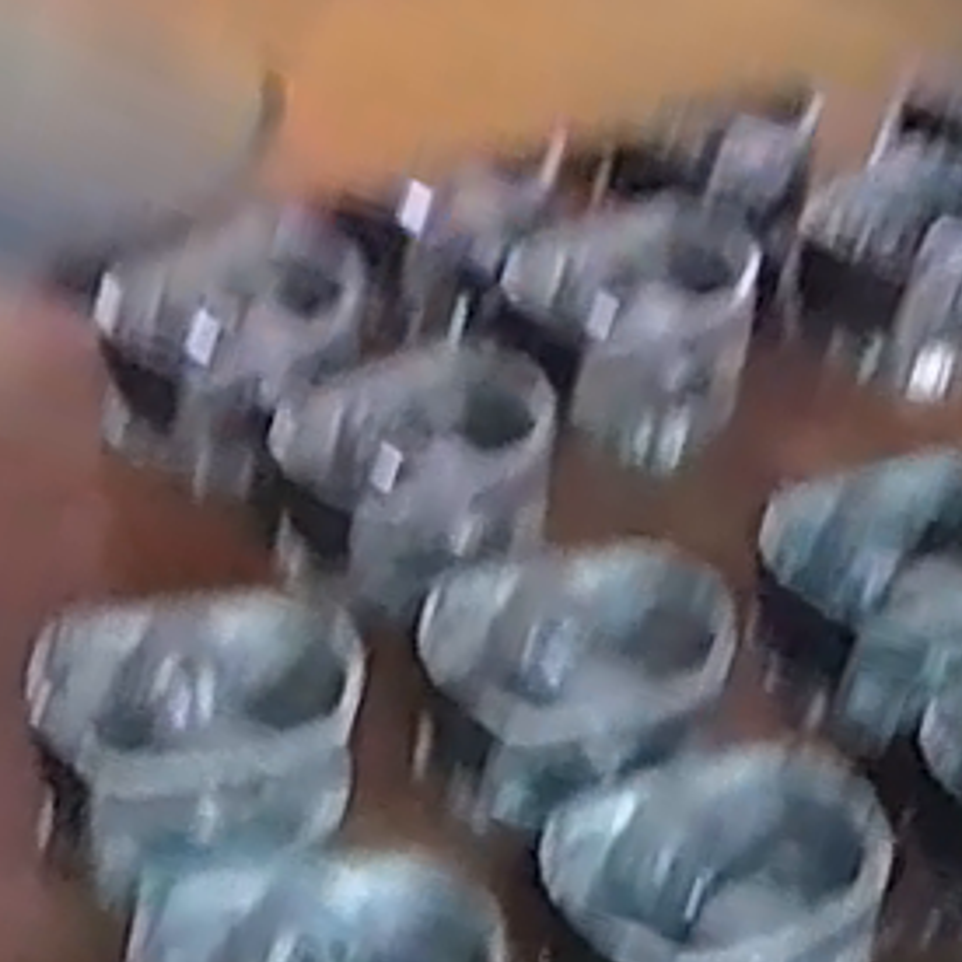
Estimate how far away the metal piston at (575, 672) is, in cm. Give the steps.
Opposite edges: (415, 648), (737, 648)
Real span ≈ 8.2 cm
Span in the image = 737 - 415 = 322 px
Focal length ≈ 2020 px
Distance from the camera = focal length * real span / span in the image = 2020 * 8.2 / 322 = 51.4 cm
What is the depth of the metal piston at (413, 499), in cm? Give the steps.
Opposite edges: (267, 440), (555, 438)
Real span ≈ 8.1 cm
Span in the image = sqrt((555 - 267)^2 + (440 - 438)^2) = 288 px
Distance from the camera = focal length * real span / span in the image = 2020 * 8.1 / 288 = 56.8 cm
